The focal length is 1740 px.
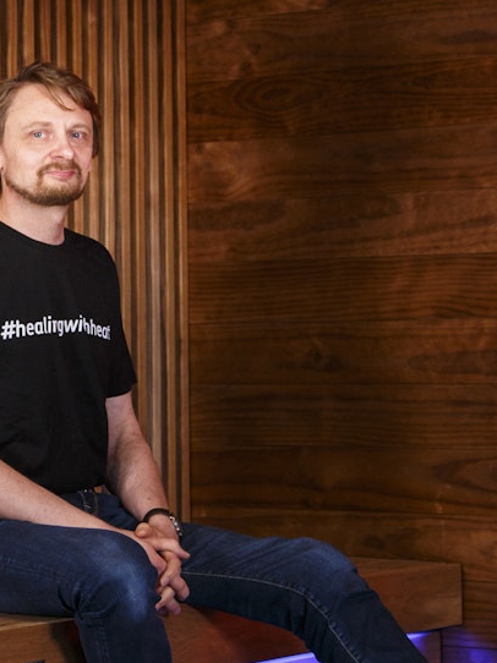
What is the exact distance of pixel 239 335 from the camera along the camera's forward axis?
15.6 feet

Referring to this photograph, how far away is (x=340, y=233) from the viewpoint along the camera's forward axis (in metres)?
4.58

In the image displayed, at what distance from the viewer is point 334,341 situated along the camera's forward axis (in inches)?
180

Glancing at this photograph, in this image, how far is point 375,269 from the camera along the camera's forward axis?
4.53 m

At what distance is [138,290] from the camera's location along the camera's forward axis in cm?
467

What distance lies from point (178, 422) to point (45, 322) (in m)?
1.26

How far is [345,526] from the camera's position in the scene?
14.9ft

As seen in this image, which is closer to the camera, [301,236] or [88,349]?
[88,349]

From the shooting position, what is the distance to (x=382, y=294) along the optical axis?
451 centimetres

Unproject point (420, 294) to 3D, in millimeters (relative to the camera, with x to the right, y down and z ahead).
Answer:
(438, -95, 4445)

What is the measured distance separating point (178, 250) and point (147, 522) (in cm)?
137

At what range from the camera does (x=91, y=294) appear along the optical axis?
12.2 ft

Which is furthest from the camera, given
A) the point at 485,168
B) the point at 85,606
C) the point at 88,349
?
the point at 485,168

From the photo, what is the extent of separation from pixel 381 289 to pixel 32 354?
1265 millimetres

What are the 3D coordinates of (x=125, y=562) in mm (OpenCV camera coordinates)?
(-222, 417, 3134)

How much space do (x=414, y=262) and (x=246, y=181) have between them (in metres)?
0.57

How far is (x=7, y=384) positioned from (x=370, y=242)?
53.5 inches

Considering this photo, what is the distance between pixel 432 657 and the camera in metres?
4.35

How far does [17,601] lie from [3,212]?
867 mm

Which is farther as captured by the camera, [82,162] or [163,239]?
[163,239]

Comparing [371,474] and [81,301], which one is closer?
[81,301]

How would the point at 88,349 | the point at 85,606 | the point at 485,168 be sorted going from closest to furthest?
the point at 85,606, the point at 88,349, the point at 485,168

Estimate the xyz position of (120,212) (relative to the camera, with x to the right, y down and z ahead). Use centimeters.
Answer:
(-34, -32, 463)
